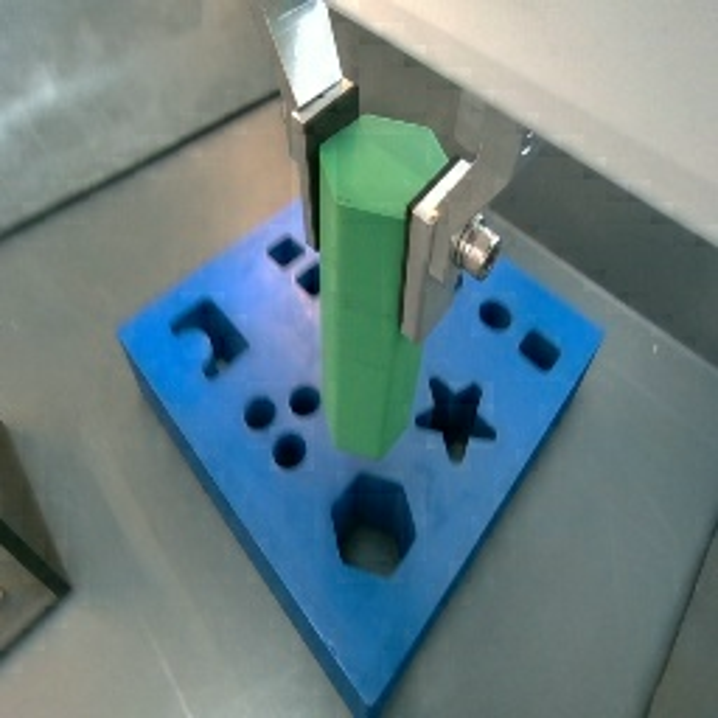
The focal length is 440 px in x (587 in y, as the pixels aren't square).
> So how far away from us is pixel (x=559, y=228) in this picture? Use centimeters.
39.7
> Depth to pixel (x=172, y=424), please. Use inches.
10.3
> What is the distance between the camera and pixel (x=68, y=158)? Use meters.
0.439
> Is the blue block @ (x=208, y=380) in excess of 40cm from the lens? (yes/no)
no
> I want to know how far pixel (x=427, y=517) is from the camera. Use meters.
0.224
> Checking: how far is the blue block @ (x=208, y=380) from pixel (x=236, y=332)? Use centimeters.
3.4
